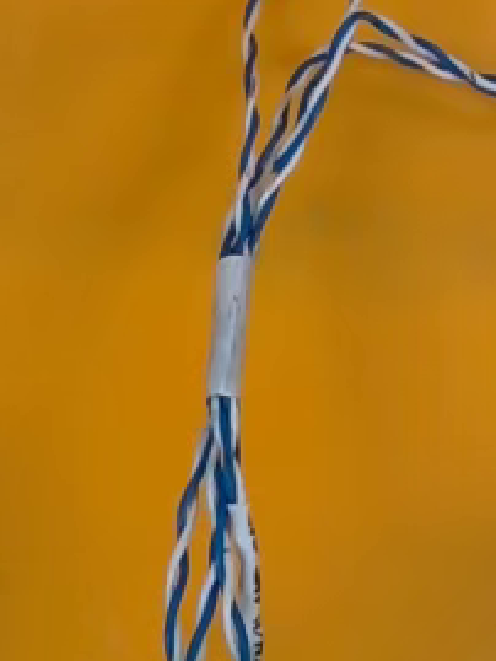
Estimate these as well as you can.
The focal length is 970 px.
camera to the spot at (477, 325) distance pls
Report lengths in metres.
0.170 m

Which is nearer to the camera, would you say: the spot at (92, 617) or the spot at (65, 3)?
the spot at (65, 3)

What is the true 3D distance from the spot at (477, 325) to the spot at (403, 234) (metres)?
0.020 m

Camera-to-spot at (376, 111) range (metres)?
0.161 m

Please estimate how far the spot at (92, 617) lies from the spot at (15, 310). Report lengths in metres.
0.059 m

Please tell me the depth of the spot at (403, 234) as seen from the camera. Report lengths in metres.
0.165 m

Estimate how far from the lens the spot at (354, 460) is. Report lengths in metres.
0.175 m

